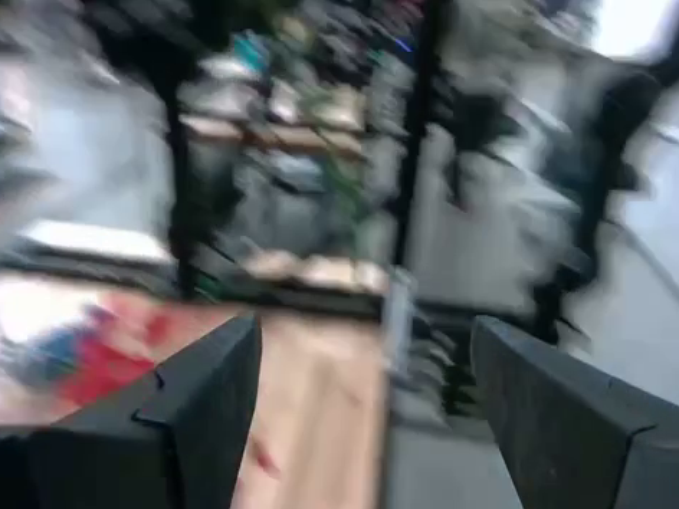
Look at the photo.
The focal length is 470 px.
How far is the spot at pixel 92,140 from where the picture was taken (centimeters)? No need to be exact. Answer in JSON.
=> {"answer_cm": 398}
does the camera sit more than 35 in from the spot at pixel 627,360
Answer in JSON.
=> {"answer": true}
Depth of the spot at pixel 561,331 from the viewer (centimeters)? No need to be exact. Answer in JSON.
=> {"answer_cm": 74}
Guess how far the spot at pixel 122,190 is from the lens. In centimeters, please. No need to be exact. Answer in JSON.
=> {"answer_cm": 318}
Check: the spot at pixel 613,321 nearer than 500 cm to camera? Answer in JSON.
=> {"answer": true}
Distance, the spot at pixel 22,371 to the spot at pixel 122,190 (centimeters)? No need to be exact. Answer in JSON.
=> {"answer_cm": 284}
